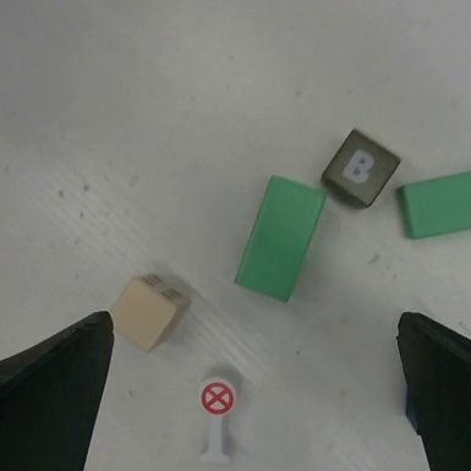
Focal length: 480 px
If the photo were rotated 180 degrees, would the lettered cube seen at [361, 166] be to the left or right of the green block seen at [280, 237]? Left
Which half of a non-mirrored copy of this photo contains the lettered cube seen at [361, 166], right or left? Right
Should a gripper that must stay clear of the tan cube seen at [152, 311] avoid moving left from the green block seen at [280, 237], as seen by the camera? Yes
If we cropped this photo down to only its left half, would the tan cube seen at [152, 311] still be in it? Yes
